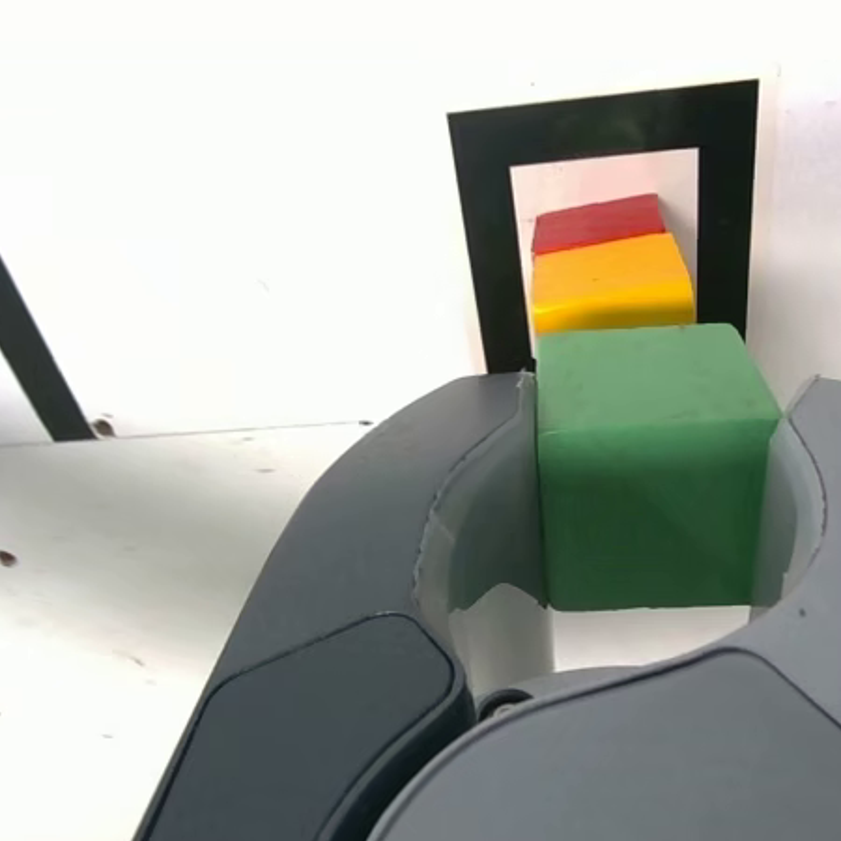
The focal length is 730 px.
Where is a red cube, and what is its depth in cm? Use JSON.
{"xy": [595, 225], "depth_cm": 22.8}
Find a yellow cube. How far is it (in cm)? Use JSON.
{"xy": [613, 292], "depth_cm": 18.1}
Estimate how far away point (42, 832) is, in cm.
48.1
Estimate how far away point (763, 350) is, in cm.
27.1
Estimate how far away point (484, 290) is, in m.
0.262
